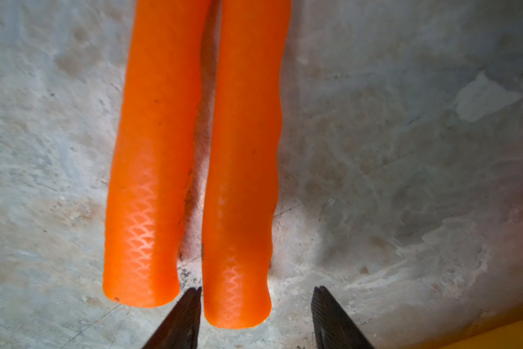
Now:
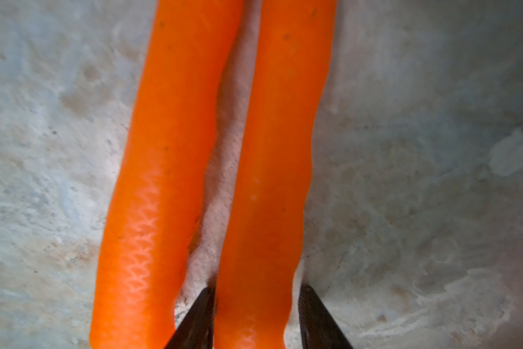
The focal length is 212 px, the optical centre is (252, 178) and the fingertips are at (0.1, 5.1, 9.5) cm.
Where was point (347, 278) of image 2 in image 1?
[329, 231]
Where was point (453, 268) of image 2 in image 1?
[428, 218]
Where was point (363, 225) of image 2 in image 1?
[340, 176]
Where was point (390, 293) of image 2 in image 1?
[371, 244]
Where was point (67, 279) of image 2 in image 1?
[73, 238]
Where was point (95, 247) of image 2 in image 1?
[96, 205]
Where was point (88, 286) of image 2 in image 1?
[92, 243]
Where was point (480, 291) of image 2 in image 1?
[456, 241]
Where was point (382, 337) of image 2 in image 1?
[366, 289]
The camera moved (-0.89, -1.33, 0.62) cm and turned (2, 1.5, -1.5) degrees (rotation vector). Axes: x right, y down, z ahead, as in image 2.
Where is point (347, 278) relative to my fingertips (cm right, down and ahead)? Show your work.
In image 1: (329, 231)
Lens distortion: small
With the camera's turn undone = (329, 231) rotated by (-2, -1.5, 1.5) degrees = (322, 240)
Disparity in y = 240 - 278 = -38 px
Pixels from centre = 240 - 178 = 62 px
Depth = (focal length · move down - pixels from centre · move ahead) / disparity = (212 · (-1.33) - 62 · 0.62) / (-38) = (-281.96 - 38.44) / (-38) = -320.4 / (-38) = 8.4 cm
Right of the camera ≈ 3.8 cm
Down from the camera ≈ 3.7 cm
Offset = (right, down, depth) - fingertips = (3.8, 3.7, 8.4) - (0.1, 5.1, 9.5) = (3.7, -1.4, -1.1) cm
Between the fingers? maybe
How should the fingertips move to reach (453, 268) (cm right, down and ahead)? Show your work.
In image 1: (428, 218)
Lens distortion: small
With the camera's turn undone = (428, 218) rotated by (-2, -1.5, 1.5) degrees = (419, 229)
Disparity in y = 229 - 268 = -39 px
Pixels from centre = 229 - 178 = 51 px
Depth = (focal length · move down - pixels from centre · move ahead) / disparity = (212 · (-1.33) - 51 · 0.62) / (-39) = (-281.96 - 31.62) / (-39) = -313.58 / (-39) = 8.0 cm
Right of the camera ≈ 7.7 cm
Down from the camera ≈ 3.2 cm
Offset = (right, down, depth) - fingertips = (7.7, 3.2, 8.0) - (0.1, 5.1, 9.5) = (7.6, -1.9, -1.5) cm
Between the fingers? no
